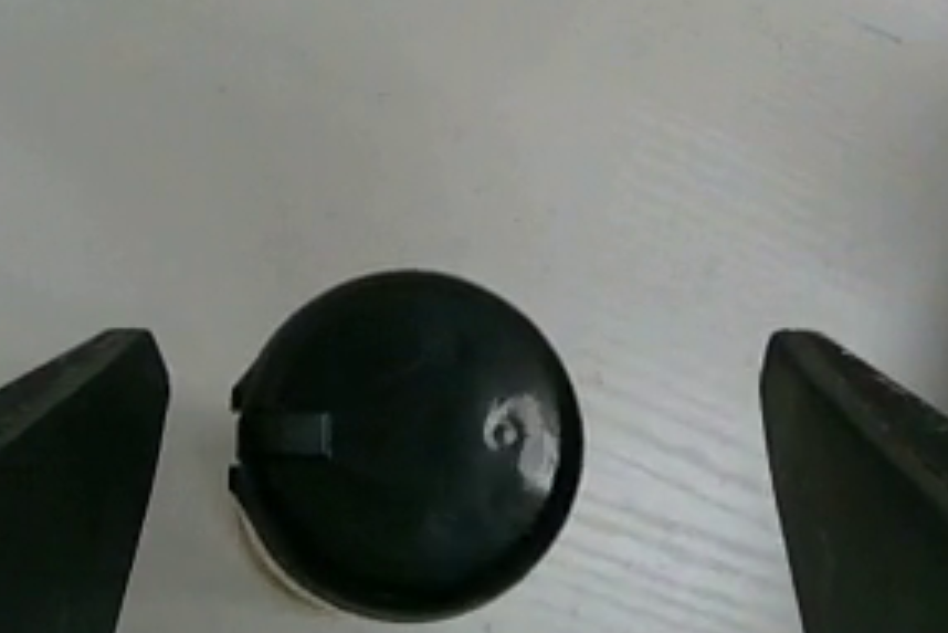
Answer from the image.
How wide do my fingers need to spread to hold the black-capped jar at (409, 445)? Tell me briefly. The black-capped jar at (409, 445) has a width of 0.041 metres.
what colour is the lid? black
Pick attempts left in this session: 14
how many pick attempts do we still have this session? There are 14 pick attempts left.
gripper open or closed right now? open
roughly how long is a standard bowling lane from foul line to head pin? It's about 18.3 metres, or 60 feet.
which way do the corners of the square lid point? no corners, the lid is round
